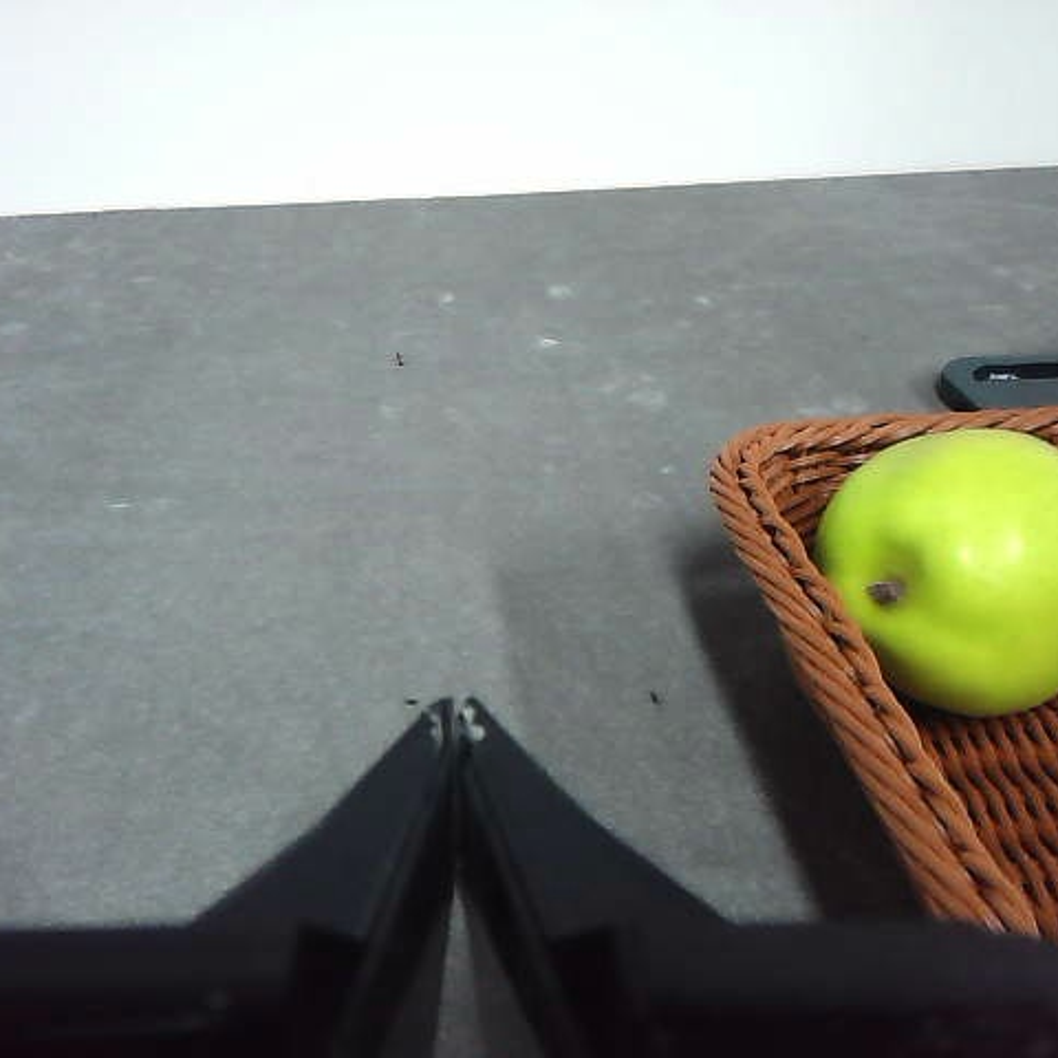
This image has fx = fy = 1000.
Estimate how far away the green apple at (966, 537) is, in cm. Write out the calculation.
Real span ≈ 7.1 cm
Endpoints: (908, 440), (1057, 690)
Apparent span = √((1057 - 908)² + (690 - 440)²) = 291 px
Distance = focal length · real span / apparent span = 1000 · 7.1 / 291 = 24.4 cm
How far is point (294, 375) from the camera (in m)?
0.496
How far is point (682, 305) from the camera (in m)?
0.557
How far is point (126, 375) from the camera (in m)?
0.501
